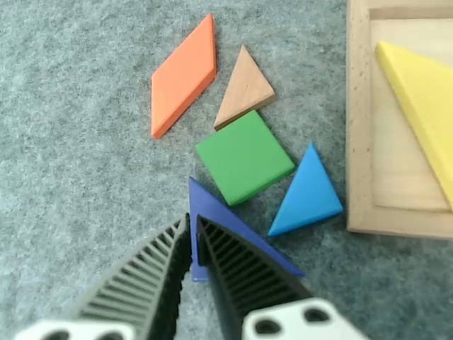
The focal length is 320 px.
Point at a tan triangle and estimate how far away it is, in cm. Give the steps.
Position in the image: (244, 88)
Endpoints: (227, 86), (271, 102)
Size in the image = sqrt((271 - 227)**2 + (102 - 86)**2) = 47 px
Physical size ~ 2.4 cm
Depth = focal length * physical size / size in the image = 320 * 2.4 / 47 = 16.3 cm
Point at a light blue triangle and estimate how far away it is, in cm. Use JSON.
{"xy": [306, 195], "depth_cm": 13.7}
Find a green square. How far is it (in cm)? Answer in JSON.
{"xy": [244, 156], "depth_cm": 15.0}
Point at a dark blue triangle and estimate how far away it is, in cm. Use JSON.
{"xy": [213, 213], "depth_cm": 14.4}
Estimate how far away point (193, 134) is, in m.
0.168
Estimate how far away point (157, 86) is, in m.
0.175
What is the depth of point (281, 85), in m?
0.169
